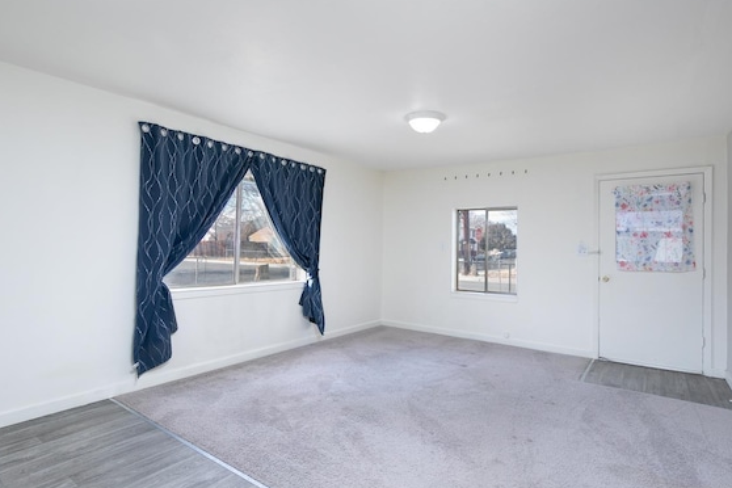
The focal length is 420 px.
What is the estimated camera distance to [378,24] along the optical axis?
224cm

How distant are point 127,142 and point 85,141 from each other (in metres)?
0.32

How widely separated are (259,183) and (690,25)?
12.3 ft

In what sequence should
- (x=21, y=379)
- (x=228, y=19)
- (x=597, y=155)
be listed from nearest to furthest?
(x=228, y=19)
(x=21, y=379)
(x=597, y=155)

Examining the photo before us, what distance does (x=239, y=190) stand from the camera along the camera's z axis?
4.52 metres

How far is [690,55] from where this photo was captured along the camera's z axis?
99.7 inches

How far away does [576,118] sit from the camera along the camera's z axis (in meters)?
3.74

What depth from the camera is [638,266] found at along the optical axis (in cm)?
461

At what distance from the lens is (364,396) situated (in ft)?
11.7

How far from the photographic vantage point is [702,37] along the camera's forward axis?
2.32m

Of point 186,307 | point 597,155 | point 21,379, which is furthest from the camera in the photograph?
point 597,155

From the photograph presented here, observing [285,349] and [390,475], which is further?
[285,349]

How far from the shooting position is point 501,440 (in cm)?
281

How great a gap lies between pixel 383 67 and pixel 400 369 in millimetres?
2914

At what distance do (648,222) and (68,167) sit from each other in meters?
5.50

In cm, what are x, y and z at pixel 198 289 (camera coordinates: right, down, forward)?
(-162, 44, 409)

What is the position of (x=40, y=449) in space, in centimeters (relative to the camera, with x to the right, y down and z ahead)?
(-200, 126, 259)

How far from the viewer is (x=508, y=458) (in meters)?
2.57

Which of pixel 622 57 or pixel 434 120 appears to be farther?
pixel 434 120

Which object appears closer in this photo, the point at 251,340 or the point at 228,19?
the point at 228,19

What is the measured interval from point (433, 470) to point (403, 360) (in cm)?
224

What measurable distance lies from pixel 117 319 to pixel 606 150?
17.3 ft

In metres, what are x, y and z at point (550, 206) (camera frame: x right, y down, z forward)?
(2.27, -0.46, 5.19)
